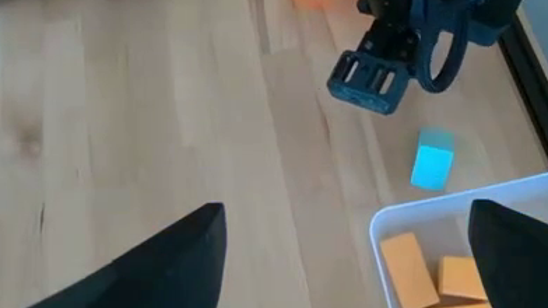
As pictured, are the gripper fingers to the right or the left of the wood block at pixel <459, 275>?
Answer:
left
would moving the orange block at pixel <400, 248> left put more distance between it and the gripper?
Answer:
no
which way vertically in the image should the gripper go to back away from the wood block at pixel <459, 275>, down or up?
Answer:
up
For the gripper to back away from the orange block at pixel <400, 248>, is the correct image-space direction up or down?
Answer:
up
